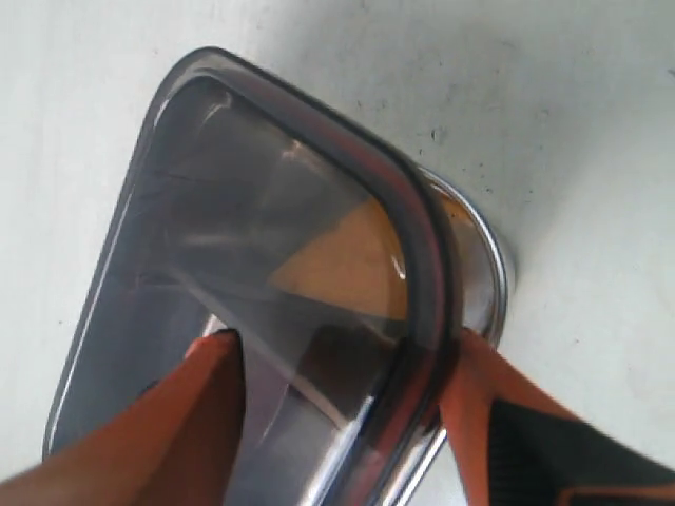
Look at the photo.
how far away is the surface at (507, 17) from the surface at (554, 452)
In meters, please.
I get 0.174m.
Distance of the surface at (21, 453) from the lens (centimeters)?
Roughly 37.4cm from the viewpoint.
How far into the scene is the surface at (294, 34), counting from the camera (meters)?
About 0.252m.
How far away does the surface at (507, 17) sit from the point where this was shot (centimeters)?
Its depth is about 20.0cm.
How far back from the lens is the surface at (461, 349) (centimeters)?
That's 10.4cm.
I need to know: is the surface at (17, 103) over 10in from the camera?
yes
